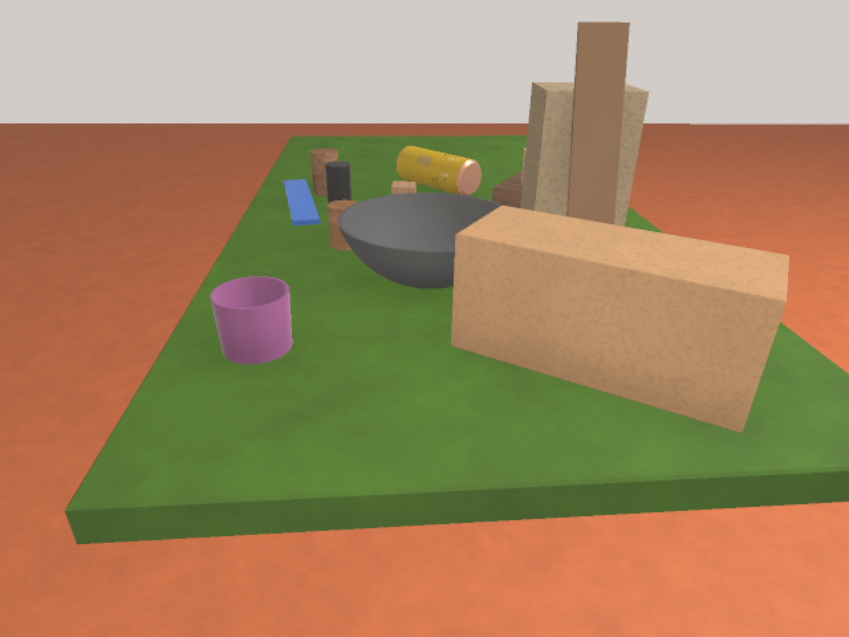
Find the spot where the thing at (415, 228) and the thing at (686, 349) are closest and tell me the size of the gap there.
approximately 0.6 centimetres

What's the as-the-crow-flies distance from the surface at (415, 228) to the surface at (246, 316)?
approximately 27.8 centimetres

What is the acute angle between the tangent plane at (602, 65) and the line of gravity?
approximately 15°

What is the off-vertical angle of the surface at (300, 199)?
approximately 90°

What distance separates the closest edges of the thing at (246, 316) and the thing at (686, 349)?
approximately 12.6 centimetres

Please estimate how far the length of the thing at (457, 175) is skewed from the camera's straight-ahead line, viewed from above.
approximately 46°

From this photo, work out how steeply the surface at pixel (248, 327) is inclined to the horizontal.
approximately 88°

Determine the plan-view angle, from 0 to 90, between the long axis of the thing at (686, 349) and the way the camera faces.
approximately 60°

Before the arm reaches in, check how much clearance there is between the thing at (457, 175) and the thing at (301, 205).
approximately 13.9 centimetres

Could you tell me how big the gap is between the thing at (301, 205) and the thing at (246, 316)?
approximately 26.7 centimetres

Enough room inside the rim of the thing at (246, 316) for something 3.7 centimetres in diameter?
yes

